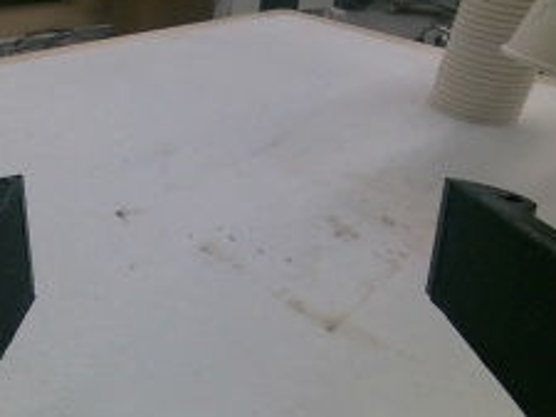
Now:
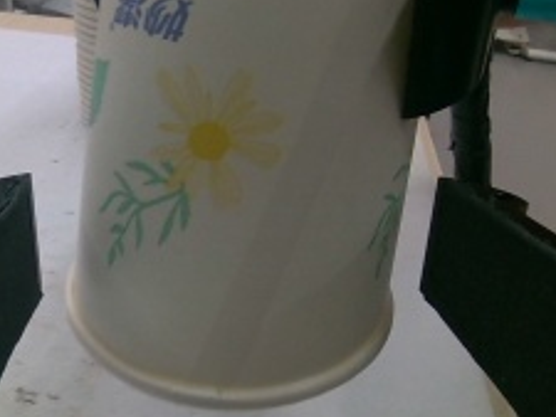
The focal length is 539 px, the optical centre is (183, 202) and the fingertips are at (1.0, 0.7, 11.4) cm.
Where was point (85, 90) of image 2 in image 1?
[443, 77]
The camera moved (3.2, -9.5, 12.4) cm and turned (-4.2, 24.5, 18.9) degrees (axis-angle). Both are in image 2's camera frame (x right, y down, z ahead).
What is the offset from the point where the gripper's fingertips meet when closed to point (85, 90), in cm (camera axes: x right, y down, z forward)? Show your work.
In image 1: (443, 77)
Lens distortion: small
Without the rotation = (443, 77) rotated by (4.2, -24.5, -18.9) degrees = (146, 11)
Shift in y = 11 - 90 = -79 px
Pixels from centre = 11 - 202 = -191 px
Depth = (focal length × move down - pixels from centre × move ahead) / shift = (539 × (-9.5) - (-191) × 12.4) / (-79) = (-5120.5 - (-2368.4)) / (-79) = -2752.1 / (-79) = 34.8 cm
Right of the camera = (x - centre x) × depth / focal length = (85 - 183) × 34.8 / 539 = -6.3 cm
Down from the camera = (y - centre y) × depth / focal length = (90 - 202) × 34.8 / 539 = -7.2 cm
From the fingertips = (right, down, depth) - fingertips = (-6.3, -7.2, 34.8) - (1.0, 0.7, 11.4) = (-7.3, -7.9, 23.4) cm
If I closed now, would that point be between the fingertips? no
